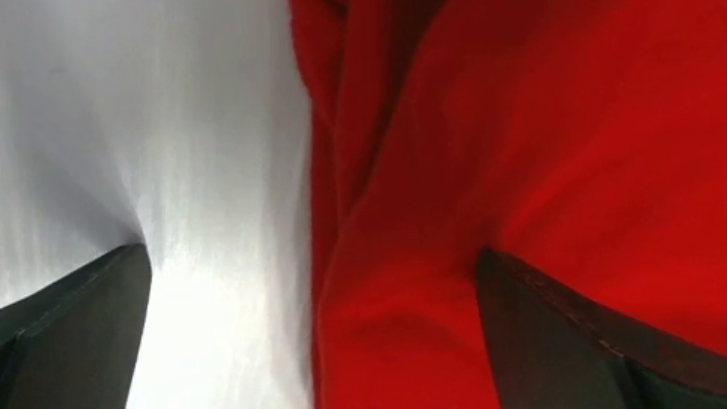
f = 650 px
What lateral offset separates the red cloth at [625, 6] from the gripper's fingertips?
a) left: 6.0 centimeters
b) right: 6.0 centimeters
b)
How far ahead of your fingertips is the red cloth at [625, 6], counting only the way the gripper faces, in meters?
0.021 meters
